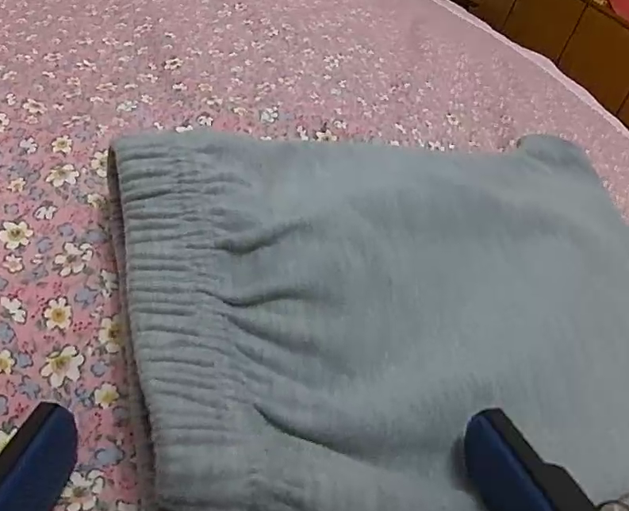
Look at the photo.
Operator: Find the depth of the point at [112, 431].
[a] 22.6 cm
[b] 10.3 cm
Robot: b
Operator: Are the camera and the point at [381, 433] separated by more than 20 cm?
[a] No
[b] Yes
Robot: a
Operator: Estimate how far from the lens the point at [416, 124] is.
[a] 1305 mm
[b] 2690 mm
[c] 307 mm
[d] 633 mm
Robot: c
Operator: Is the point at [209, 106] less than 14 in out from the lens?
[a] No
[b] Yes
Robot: b
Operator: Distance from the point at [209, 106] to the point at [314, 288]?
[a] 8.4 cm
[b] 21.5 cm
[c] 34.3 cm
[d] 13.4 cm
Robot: d
